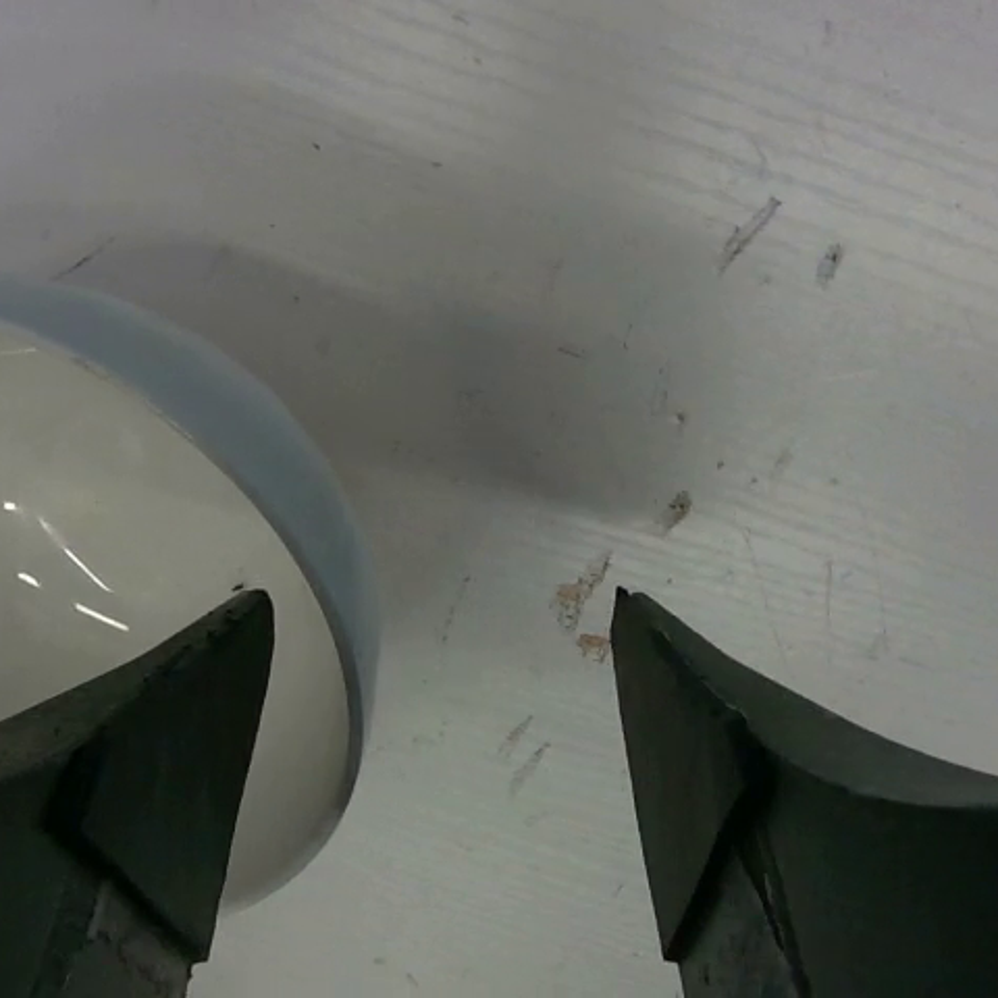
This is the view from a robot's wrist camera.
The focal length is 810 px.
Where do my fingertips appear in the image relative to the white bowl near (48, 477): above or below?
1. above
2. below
2. below
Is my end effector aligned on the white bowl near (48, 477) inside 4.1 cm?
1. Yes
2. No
2. No
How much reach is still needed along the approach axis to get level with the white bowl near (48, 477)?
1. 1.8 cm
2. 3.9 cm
2. 3.9 cm
